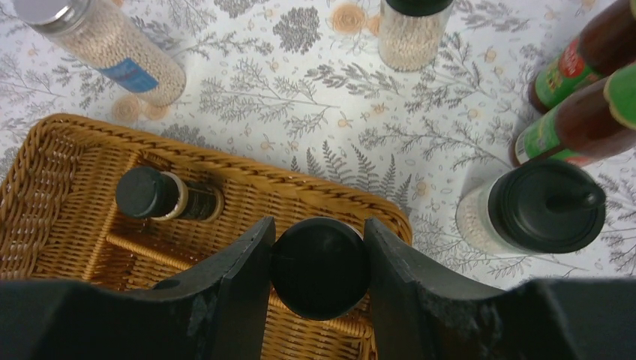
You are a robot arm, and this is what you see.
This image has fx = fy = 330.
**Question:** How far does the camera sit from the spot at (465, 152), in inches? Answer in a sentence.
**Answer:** The spot at (465, 152) sits 12.9 in from the camera.

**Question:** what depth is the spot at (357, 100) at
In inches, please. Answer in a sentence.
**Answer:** The depth of the spot at (357, 100) is 13.9 in.

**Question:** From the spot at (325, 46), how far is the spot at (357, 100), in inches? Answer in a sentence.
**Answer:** The direct distance between the spot at (325, 46) and the spot at (357, 100) works out to 3.0 in.

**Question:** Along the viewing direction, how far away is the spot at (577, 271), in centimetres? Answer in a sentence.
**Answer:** Seen from the camera, the spot at (577, 271) lies at a depth of 29.2 cm.

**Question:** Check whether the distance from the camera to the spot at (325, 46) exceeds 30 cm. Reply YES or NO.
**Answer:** YES

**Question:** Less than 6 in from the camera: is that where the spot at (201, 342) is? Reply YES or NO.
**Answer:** YES

